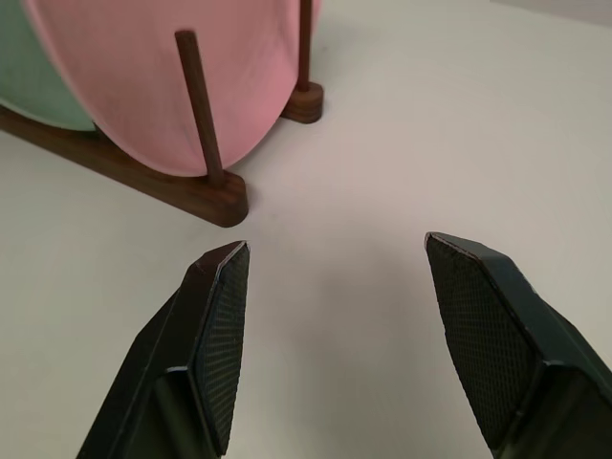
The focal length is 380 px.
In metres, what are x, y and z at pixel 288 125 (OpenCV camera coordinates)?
(-0.009, -0.072, 0.262)

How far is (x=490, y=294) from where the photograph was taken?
6.9cm

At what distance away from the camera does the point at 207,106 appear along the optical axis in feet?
0.545

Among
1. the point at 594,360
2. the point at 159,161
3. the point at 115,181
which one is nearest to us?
the point at 594,360

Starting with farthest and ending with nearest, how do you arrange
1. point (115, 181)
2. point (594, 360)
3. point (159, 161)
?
point (115, 181)
point (159, 161)
point (594, 360)

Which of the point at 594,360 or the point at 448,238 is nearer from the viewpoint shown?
the point at 594,360

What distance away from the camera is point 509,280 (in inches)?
2.75

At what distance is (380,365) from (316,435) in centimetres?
3.6

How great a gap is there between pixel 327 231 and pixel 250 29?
131mm

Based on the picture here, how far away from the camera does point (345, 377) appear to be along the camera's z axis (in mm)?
150

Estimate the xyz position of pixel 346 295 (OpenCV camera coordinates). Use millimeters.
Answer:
(21, 31, 176)

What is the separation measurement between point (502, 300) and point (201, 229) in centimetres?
17.1

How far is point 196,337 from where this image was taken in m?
0.062

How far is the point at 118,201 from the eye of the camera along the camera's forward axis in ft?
0.728

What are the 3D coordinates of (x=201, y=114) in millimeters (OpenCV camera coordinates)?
(-44, -51, 167)

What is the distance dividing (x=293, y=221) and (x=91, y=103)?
11.4cm

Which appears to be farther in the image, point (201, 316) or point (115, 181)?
point (115, 181)

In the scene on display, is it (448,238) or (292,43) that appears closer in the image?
(448,238)

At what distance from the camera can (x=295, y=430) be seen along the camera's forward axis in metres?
0.137

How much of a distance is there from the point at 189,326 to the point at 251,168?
18.1cm

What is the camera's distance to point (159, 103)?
170 millimetres

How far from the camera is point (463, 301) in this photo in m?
0.080
